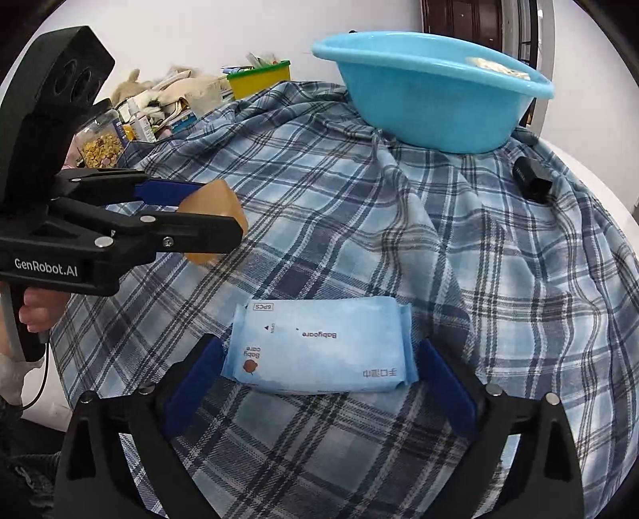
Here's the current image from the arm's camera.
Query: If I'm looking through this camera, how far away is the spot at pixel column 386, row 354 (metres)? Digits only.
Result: 0.095
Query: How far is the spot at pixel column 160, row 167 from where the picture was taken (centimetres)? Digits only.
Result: 23.5
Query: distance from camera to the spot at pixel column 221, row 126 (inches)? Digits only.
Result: 11.1
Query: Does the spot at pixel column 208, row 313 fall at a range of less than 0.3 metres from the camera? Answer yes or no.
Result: Yes
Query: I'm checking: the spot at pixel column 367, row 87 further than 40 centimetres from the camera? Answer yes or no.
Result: No
